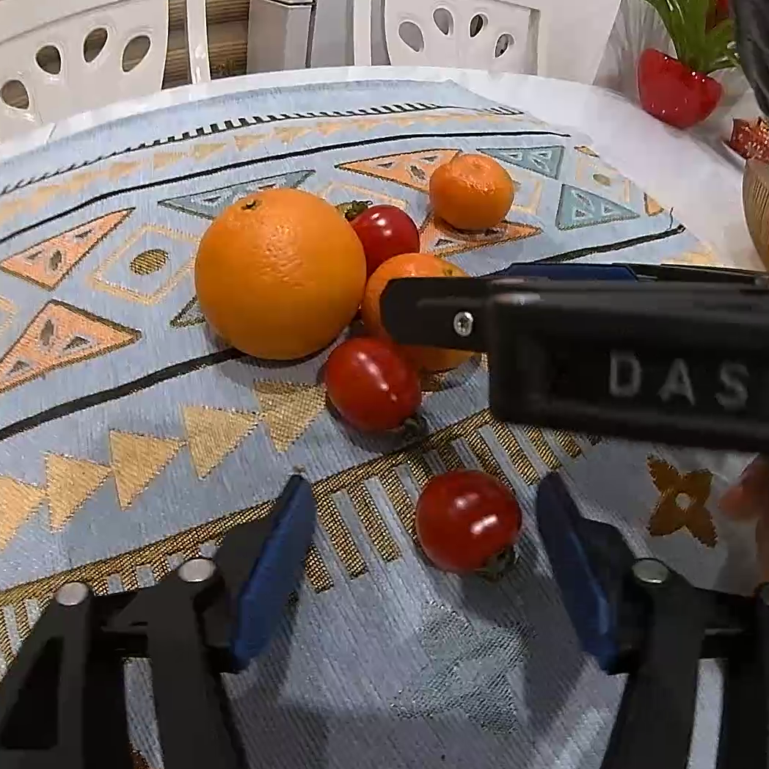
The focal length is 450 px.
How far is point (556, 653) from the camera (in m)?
0.108
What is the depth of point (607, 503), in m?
0.143
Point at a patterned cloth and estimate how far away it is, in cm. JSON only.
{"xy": [45, 418], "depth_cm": 12.0}
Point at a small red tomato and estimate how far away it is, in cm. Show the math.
Pixel: (371, 385)
Endpoints: (336, 347), (405, 420)
Size in pixels = √((405 − 336)² + (420 − 347)²) = 100 px
Physical size ≈ 3.1 cm
Distance = focal length × physical size / size in pixels = 450 × 3.1 / 100 = 13.9 cm
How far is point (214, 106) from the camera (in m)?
0.306
